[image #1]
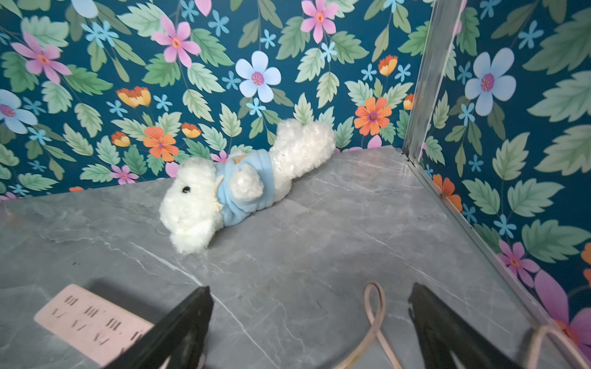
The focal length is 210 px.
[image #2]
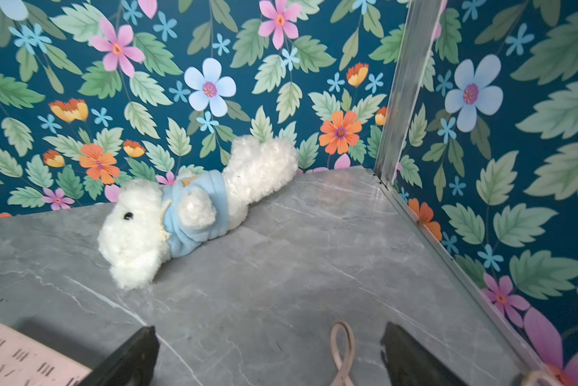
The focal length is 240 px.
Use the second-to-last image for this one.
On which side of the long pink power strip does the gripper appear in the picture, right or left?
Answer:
right
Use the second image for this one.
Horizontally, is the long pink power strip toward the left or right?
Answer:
left
